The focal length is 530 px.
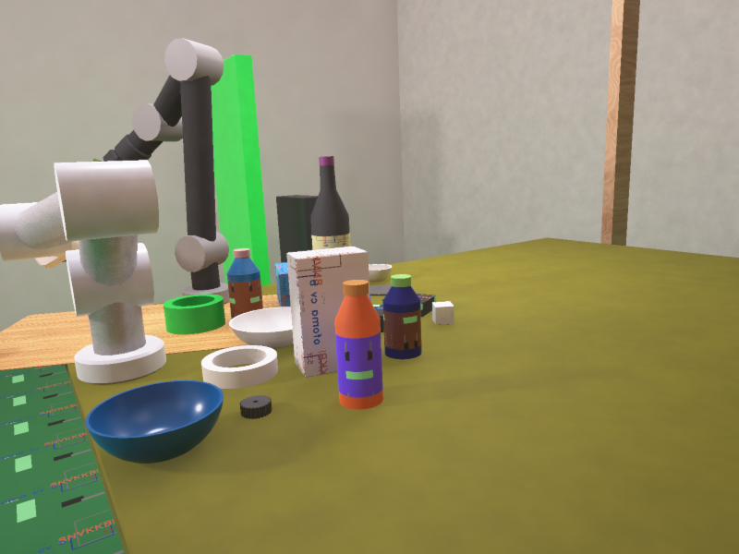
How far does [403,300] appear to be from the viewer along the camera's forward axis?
767 millimetres

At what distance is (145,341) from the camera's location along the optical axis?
789 millimetres

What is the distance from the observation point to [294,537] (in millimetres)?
414

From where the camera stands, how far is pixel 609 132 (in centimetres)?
168.9

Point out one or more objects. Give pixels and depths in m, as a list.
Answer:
- bowl (264, 323): 0.925 m
- bottle (402, 319): 0.769 m

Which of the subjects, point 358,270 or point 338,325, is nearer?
point 338,325

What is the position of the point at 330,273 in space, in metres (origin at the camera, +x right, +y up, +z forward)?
(-0.053, 0.004, 0.716)

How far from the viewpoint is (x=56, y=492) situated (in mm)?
1635

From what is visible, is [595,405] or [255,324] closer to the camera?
[595,405]

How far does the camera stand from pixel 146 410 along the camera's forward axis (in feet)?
1.957

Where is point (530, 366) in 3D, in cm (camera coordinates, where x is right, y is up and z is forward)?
(22.4, -12.4, 73.6)

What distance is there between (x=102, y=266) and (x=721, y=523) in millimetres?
706

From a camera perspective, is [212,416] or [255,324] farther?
[255,324]

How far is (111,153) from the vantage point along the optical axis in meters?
1.164

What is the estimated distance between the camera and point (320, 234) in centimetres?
102.9

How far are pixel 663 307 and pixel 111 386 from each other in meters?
0.941

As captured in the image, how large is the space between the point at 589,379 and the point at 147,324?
78.6 centimetres

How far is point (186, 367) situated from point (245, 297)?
212 millimetres
